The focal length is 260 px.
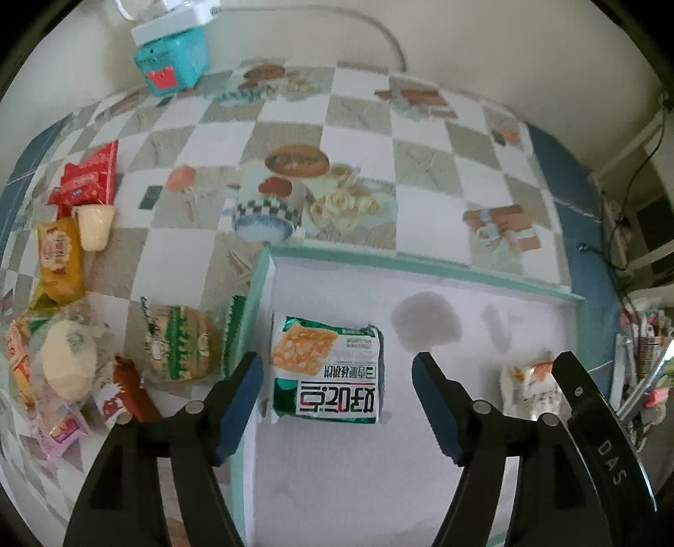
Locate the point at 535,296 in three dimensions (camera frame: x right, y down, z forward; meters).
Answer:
(0.173, 0.006, 0.176)

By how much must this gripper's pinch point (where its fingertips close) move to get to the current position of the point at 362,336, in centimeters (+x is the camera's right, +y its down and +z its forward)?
(1.4, -0.9, 0.7)

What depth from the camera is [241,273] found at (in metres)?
0.166

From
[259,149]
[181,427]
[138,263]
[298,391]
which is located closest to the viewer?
[181,427]

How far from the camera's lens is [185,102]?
206 millimetres

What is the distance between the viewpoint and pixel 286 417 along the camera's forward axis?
0.145m

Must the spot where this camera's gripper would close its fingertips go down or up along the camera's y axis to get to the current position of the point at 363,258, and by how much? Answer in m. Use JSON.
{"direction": "up", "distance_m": 0.052}

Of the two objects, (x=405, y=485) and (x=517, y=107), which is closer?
(x=405, y=485)

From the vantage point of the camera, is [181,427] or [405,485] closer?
[181,427]

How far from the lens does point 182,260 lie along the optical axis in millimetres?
163

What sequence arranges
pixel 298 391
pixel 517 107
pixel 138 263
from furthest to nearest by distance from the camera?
pixel 517 107 → pixel 138 263 → pixel 298 391

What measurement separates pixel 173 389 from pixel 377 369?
0.445 ft

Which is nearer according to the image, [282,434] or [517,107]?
[282,434]

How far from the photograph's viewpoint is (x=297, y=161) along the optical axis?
0.631 ft

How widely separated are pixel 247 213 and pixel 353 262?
90mm

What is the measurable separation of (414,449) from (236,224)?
0.202 metres

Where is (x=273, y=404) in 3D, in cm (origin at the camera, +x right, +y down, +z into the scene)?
(-3.2, 5.9, 11.9)

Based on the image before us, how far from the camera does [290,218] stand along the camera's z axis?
17.9 cm

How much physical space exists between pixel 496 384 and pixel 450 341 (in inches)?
2.23

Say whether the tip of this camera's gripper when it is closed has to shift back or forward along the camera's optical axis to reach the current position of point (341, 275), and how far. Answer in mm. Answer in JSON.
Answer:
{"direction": "forward", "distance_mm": 39}

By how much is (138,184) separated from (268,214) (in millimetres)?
142

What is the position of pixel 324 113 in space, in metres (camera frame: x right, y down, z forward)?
(-0.011, -0.172, 0.211)

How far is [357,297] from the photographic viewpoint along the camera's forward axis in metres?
0.168

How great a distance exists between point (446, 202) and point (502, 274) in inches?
3.11

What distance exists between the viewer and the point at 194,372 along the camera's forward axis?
12.7 centimetres

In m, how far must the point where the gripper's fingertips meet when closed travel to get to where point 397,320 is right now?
0.056

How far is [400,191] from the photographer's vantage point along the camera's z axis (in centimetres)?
19.5
